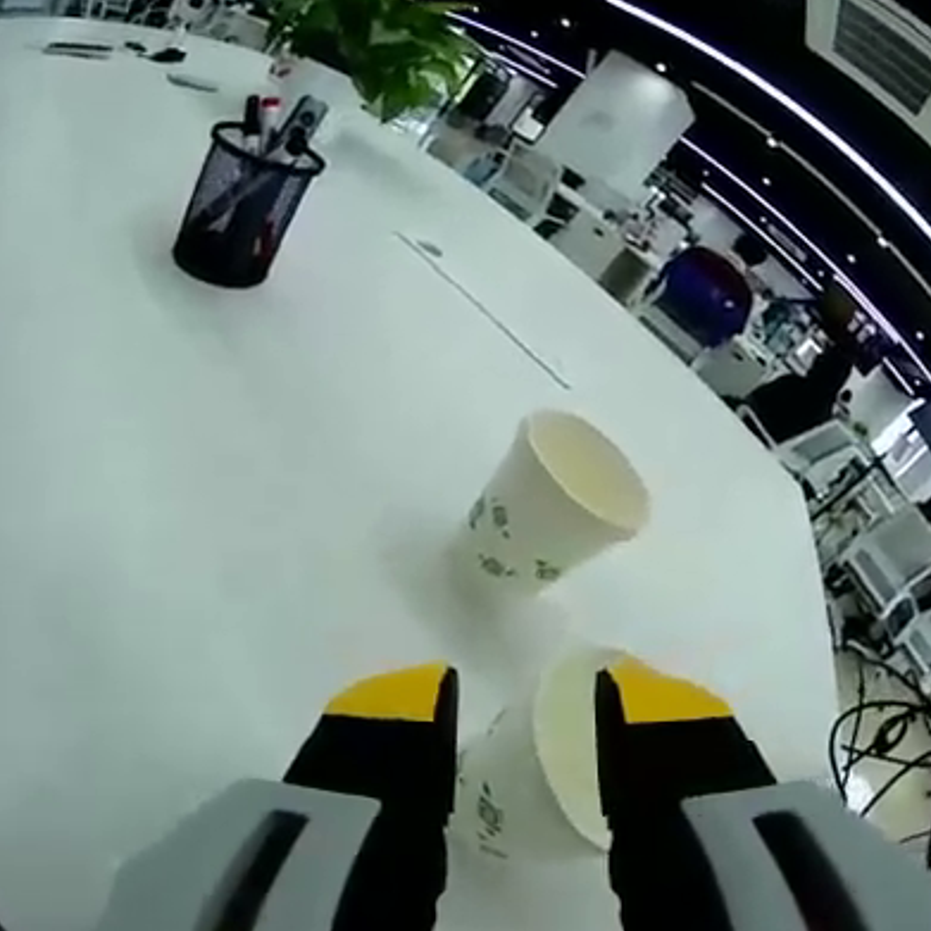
Sliding the plant toward the paper cup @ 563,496? Push it left or right, as the camera sees it?
Right.

To bring the plant toward the paper cup, should the gripper drag it leftward in the image?
No.

Which way does the pen holder @ 246,198 travel if it's shoved inward, toward the photo's middle, right or left?
Right.

Picture a shutter sliding down over the image from the top. Which gets covered first: the paper cup or the plant?
The plant.

